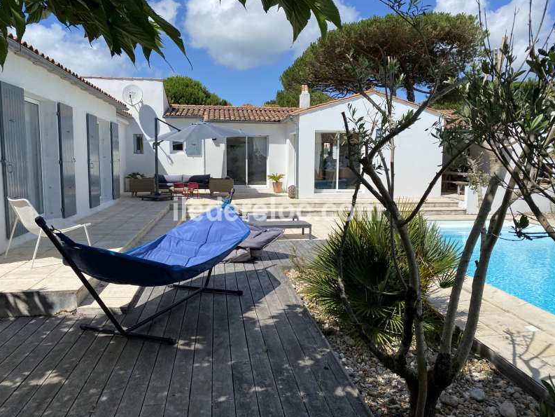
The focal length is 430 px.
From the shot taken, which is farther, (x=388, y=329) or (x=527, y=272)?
(x=527, y=272)

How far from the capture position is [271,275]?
563cm

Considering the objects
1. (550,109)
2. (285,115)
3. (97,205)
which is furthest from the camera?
(285,115)

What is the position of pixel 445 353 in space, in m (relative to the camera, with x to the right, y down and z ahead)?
(0.97, 0.84, 2.48)

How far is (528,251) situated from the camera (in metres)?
9.32

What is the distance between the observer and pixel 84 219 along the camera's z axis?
9.07 meters

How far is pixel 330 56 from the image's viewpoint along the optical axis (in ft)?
66.4

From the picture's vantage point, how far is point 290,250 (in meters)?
7.09

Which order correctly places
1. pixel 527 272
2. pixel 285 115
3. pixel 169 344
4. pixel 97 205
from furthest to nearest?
pixel 285 115, pixel 97 205, pixel 527 272, pixel 169 344

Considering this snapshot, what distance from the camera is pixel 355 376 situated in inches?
133

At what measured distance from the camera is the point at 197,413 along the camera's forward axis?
2.60 m

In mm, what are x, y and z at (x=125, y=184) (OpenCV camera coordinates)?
(-5462, -856, 15388)

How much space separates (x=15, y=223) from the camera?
222 inches

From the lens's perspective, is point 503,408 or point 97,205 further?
point 97,205

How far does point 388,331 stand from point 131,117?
47.0 ft

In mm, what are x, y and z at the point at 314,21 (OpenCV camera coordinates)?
(123, -622, 1424)

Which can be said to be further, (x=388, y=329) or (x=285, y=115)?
(x=285, y=115)

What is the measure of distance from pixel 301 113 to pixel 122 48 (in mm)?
13019

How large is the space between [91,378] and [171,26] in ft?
8.59

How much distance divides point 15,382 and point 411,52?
662 inches

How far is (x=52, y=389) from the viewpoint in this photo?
2.84 m

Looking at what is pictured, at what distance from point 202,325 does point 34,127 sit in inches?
239

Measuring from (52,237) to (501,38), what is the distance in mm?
3204
